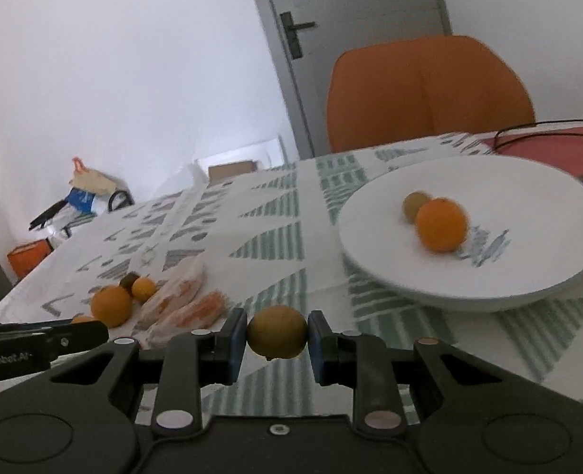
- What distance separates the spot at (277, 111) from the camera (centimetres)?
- 166.8 cm
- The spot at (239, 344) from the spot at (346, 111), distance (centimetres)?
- 66.3 cm
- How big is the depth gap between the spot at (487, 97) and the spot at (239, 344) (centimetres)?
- 54.8 cm
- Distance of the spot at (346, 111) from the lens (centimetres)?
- 69.0 cm
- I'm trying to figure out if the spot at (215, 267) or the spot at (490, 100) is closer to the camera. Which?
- the spot at (215, 267)
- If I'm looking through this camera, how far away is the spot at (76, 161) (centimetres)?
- 180.2 cm
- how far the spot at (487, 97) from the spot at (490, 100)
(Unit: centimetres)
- 1.1 cm
